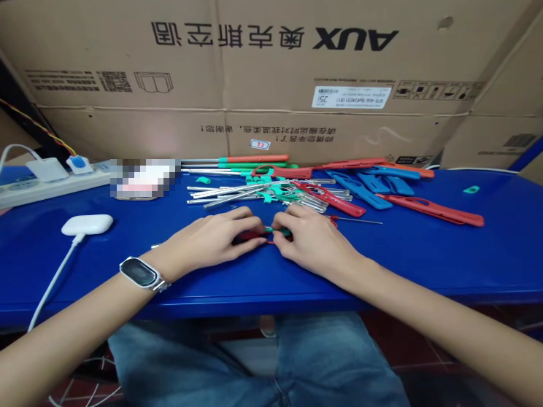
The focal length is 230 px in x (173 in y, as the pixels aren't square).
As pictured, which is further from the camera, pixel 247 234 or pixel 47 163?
pixel 47 163

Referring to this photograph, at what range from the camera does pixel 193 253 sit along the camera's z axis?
0.859 feet

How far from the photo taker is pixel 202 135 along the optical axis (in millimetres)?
489

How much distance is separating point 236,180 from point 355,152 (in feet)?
0.961

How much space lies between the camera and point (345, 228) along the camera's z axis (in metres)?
0.393

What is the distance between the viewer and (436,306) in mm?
234

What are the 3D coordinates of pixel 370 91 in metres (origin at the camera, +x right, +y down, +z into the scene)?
(0.184, -0.278, 0.430)

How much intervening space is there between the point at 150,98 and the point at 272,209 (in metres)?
0.353

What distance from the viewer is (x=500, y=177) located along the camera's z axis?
1.935 feet

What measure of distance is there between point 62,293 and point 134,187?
0.248 metres

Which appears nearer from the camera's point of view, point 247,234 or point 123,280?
point 123,280

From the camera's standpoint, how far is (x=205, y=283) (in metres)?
0.298

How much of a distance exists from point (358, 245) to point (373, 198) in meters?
0.135

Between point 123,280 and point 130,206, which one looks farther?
point 130,206

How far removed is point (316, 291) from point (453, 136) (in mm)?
561

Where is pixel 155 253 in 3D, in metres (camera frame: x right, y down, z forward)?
(-0.130, 0.073, 0.261)

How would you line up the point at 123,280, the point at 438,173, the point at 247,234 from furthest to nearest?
the point at 438,173, the point at 247,234, the point at 123,280

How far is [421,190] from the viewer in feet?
1.709

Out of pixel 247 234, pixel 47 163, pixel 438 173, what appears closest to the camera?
pixel 247 234

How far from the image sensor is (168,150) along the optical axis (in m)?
0.520

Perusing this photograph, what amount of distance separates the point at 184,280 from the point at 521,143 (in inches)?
32.69

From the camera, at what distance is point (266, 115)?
455 millimetres

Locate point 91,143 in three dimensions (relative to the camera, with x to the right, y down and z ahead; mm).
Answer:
(-398, -174, 498)
